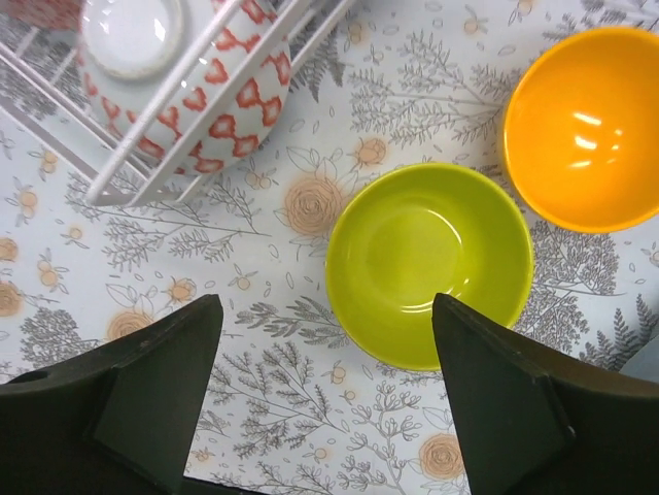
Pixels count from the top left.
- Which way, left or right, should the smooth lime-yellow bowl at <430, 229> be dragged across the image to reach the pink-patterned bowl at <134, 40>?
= left
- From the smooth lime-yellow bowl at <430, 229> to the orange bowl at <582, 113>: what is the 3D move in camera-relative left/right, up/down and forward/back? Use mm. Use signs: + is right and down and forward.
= (+97, -74, -1)
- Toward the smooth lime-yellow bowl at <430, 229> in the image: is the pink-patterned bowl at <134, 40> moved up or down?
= down
